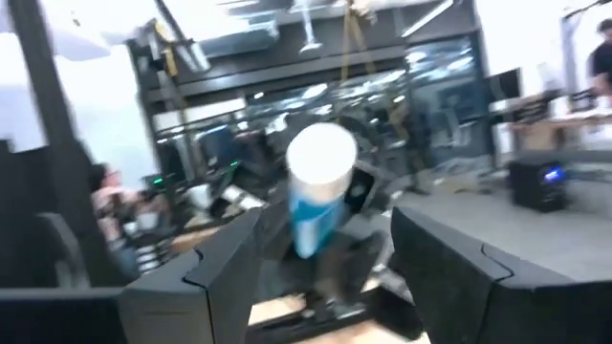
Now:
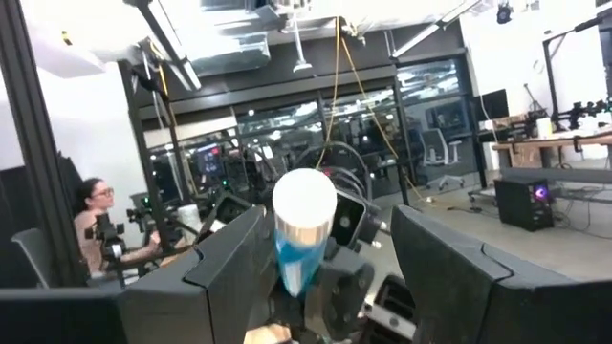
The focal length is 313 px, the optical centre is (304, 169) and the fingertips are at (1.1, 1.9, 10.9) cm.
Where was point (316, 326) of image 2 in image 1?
[328, 287]
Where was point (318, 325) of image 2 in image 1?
[331, 286]
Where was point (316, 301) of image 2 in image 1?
[328, 263]
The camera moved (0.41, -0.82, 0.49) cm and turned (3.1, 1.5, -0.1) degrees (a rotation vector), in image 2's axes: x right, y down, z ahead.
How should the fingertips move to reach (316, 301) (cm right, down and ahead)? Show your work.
Same point in image 1: (328, 263)
Lens distortion: small
With the camera's turn undone = (328, 263) rotated by (-3.1, -1.5, 0.1) degrees = (320, 282)
Shift in y = 282 − 301 = -19 px
Pixels from centre = 282 − 169 = 113 px
Depth = (focal length × move down − pixels from centre × move ahead) ÷ shift = (313 × (-0.82) − 113 × 0.49) ÷ (-19) = (-256.66 − 55.37) ÷ (-19) = -312.03 ÷ (-19) = 16.4 cm
Right of the camera = (x − centre x) × depth ÷ focal length = (316 − 304) × 16.4 ÷ 313 = 0.6 cm
Down from the camera = (y − centre y) × depth ÷ focal length = (301 − 169) × 16.4 ÷ 313 = 6.9 cm
Offset = (right, down, depth) − fingertips = (0.6, 6.9, 16.4) − (1.1, 1.9, 10.9) = (-0.5, 5.0, 5.5) cm
Would the fingertips close on that exact spot? no
